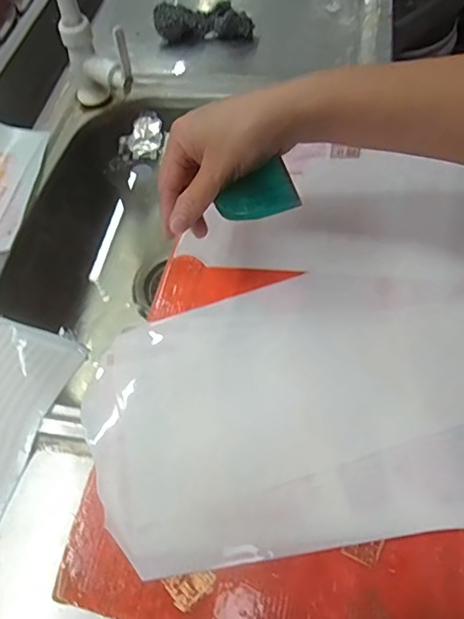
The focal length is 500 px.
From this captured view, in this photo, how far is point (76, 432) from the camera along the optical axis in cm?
39.0

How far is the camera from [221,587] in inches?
12.55

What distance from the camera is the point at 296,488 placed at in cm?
34.8

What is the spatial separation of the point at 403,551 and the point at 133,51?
64.8 cm

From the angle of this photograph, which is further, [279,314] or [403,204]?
[403,204]

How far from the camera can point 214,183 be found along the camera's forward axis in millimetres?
376

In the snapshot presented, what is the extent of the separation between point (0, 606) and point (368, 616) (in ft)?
0.798

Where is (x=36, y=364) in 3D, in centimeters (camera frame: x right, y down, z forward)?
(-17.6, 5.0, 44.6)

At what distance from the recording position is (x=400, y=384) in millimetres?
389

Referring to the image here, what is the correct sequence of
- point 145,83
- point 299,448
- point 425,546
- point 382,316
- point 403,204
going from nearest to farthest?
point 425,546 < point 299,448 < point 382,316 < point 403,204 < point 145,83

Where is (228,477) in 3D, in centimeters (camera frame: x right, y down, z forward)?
(-0.3, 12.0, 35.7)

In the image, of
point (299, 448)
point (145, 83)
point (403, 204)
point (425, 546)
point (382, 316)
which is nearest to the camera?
point (425, 546)

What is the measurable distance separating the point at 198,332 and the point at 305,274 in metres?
0.110

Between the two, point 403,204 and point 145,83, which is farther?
point 145,83

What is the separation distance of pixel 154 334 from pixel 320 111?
0.214m

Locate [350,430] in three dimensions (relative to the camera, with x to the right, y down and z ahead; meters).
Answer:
(0.086, 0.088, 0.367)

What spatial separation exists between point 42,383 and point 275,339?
0.687 ft

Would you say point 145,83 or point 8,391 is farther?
point 145,83

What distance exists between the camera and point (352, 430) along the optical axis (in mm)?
367

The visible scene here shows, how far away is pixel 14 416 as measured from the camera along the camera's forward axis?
0.426 m

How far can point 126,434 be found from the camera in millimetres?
377

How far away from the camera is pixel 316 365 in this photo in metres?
0.399

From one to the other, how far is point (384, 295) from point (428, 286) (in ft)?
0.122
